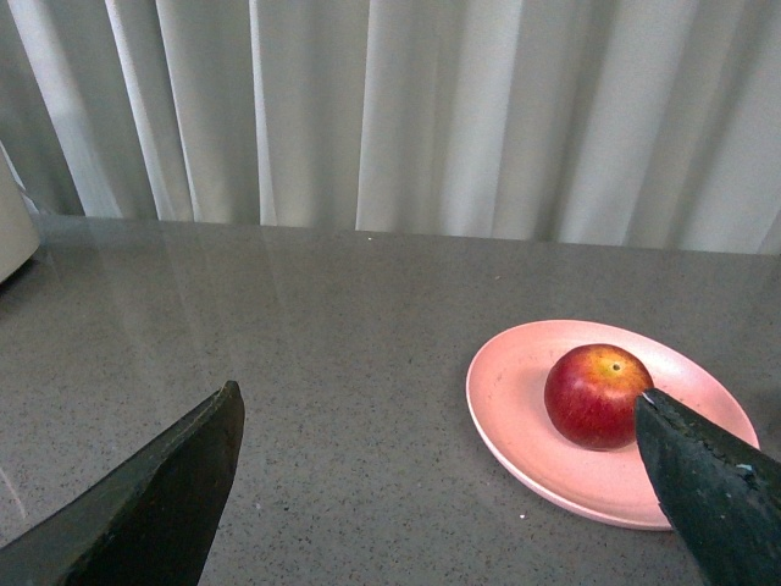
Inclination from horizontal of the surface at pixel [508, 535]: 0°
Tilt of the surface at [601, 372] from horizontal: 18°
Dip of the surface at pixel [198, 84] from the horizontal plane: 82°
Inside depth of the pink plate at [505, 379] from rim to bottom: 2.3 centimeters
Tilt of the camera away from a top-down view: 59°
